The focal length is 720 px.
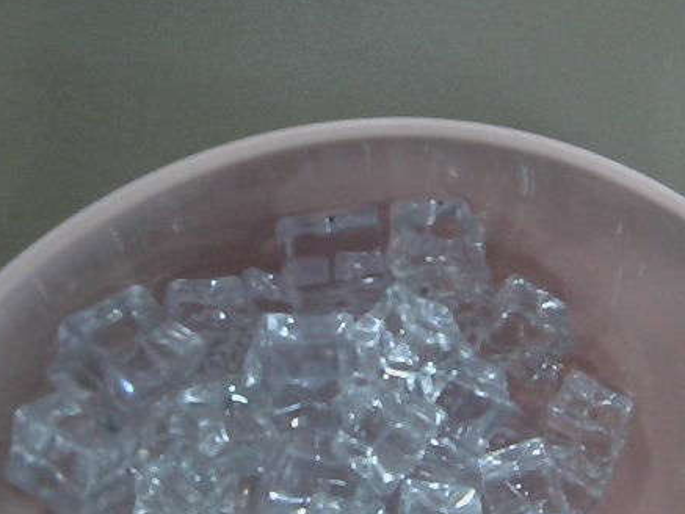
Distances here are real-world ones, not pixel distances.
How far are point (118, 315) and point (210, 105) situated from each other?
3.27 inches

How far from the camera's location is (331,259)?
17.1 centimetres

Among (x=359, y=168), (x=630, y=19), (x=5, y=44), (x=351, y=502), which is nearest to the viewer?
(x=359, y=168)

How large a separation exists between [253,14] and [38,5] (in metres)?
0.064

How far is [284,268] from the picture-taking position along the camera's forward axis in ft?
0.561

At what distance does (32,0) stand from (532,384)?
0.594 ft

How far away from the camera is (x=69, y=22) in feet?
0.703

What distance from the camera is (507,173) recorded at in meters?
0.139

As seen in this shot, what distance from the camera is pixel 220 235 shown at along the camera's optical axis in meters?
0.155

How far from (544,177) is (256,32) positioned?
0.391 feet

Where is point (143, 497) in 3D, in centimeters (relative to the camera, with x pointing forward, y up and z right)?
(17.1, -5.6, -4.6)

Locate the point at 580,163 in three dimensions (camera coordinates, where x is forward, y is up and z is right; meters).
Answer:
(0.131, 0.017, 0.043)

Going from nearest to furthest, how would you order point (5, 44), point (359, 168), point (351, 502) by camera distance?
1. point (359, 168)
2. point (351, 502)
3. point (5, 44)

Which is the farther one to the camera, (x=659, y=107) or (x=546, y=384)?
(x=659, y=107)

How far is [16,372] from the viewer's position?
0.146m

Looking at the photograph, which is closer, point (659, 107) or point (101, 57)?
point (101, 57)

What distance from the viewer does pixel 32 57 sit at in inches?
8.39

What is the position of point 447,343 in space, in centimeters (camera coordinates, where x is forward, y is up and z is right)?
(17.8, -2.1, 2.6)

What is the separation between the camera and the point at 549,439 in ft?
0.633

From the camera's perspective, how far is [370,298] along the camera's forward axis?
17.3 centimetres

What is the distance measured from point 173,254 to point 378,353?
0.054 meters

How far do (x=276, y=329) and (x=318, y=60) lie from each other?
0.310 feet

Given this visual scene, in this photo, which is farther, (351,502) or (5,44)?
(5,44)
